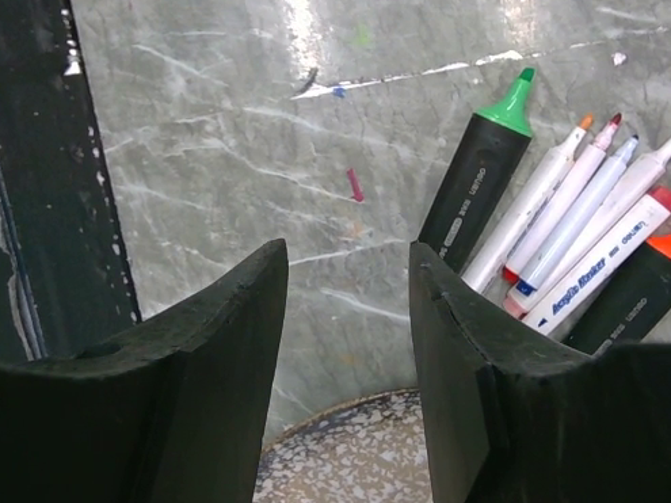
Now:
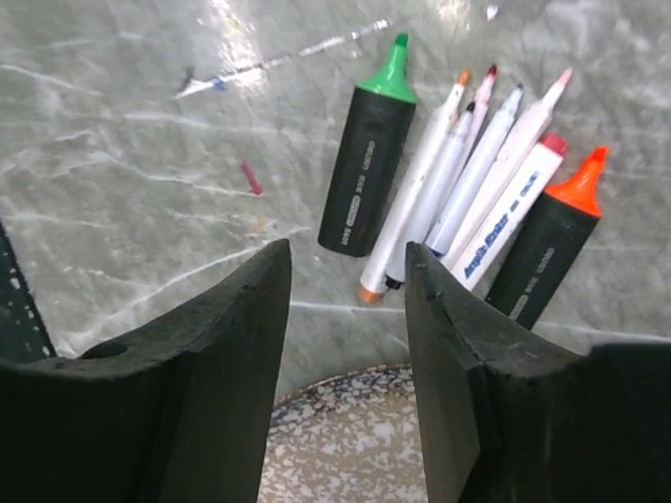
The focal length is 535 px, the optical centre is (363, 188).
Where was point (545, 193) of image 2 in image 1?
[647, 243]
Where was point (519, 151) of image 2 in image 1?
[627, 198]
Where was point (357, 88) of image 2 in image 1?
[474, 114]
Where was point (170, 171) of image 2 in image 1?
[278, 167]
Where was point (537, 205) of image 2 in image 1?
[636, 254]
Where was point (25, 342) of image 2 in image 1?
[116, 305]
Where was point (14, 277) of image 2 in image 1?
[115, 243]
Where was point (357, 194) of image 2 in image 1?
[459, 217]
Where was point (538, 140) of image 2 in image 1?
[648, 191]
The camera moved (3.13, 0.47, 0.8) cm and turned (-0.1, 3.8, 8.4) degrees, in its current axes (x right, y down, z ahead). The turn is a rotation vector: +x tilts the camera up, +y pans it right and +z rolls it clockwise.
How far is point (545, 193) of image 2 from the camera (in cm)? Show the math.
Match in image 1: (647, 243)
Lens distortion: small
Corrected for the turn = (647, 243) rotated by (0.1, -3.8, -8.4) degrees = (608, 202)
Shift in x = 608 − 545 = 63 px
Pixels from centre = 608 − 363 = 245 px
Depth = (focal length × move right − pixels from centre × move ahead) / shift = (535 × 3.13 − 245 × 0.8) / 63 = (1674.55 − 196) / 63 = 1478.55 / 63 = 23.5 cm
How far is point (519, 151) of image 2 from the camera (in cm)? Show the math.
Match in image 1: (627, 198)
Lens distortion: small
Corrected for the turn = (627, 198) rotated by (0.1, -3.8, -8.4) degrees = (583, 162)
Shift in x = 583 − 519 = 64 px
Pixels from centre = 583 − 363 = 220 px
Depth = (focal length × move right − pixels from centre × move ahead) / shift = (535 × 3.13 − 220 × 0.8) / 64 = (1674.55 − 176) / 64 = 1498.55 / 64 = 23.4 cm
